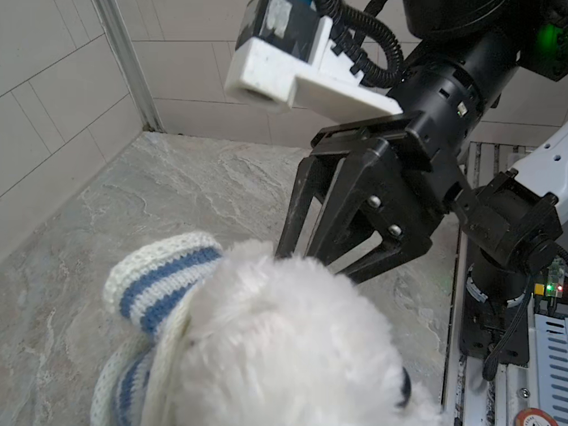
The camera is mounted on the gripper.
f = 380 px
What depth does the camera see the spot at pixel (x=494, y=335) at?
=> ~423 millimeters
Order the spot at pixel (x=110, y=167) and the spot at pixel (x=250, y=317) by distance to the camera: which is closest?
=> the spot at pixel (x=250, y=317)
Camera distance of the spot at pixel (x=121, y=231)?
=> ~674 millimeters
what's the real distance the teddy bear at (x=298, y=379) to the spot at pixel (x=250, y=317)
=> ~15 millimeters
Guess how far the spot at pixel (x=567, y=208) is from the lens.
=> ~353 millimeters
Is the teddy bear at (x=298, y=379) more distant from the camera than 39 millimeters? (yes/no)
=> yes
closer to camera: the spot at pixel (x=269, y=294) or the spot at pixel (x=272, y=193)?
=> the spot at pixel (x=269, y=294)
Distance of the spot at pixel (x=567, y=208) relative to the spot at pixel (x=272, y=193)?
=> ~445 millimeters
